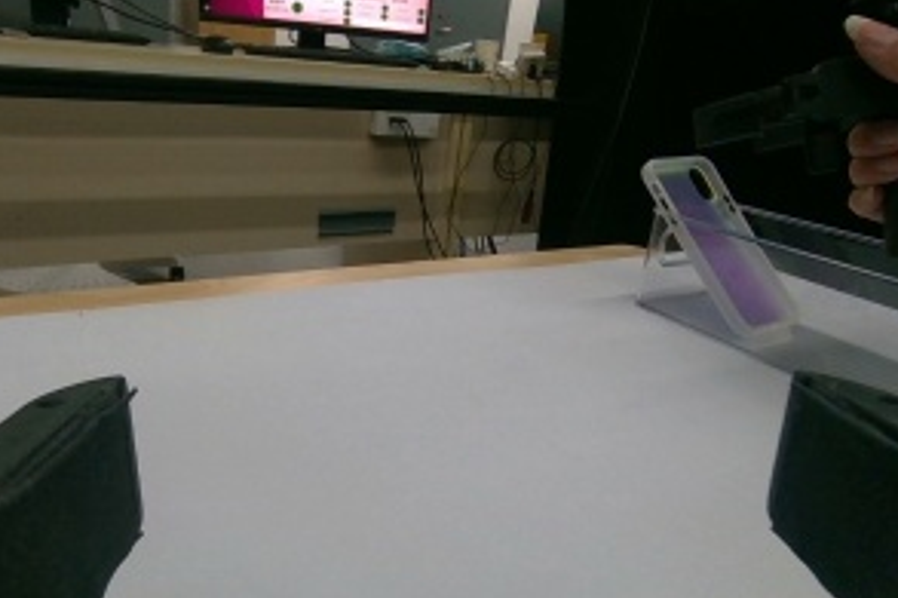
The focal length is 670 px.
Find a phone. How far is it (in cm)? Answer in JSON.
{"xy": [697, 207], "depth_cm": 48.0}
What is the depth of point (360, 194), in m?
1.633
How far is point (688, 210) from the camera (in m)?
0.473
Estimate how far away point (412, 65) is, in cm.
162.9
